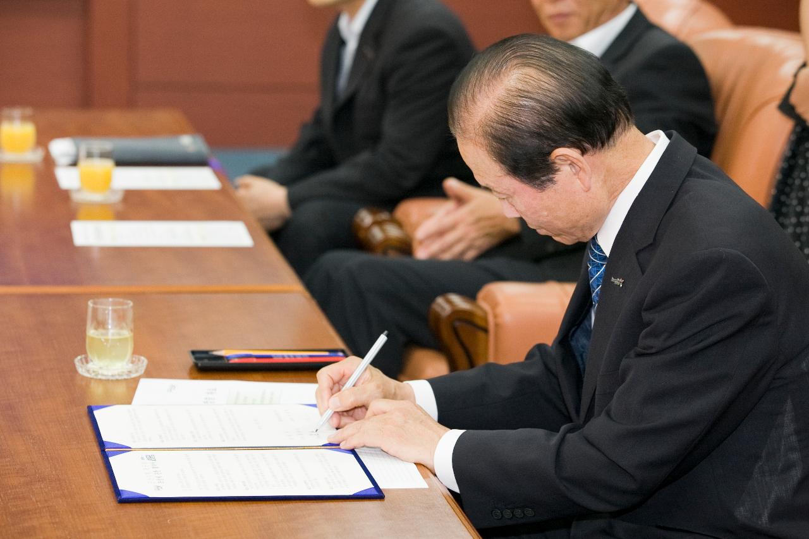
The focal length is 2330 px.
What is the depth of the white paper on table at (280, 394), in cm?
278.3
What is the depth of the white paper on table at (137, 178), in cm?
397.3
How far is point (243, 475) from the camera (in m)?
2.561
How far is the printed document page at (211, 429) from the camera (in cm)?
267.4
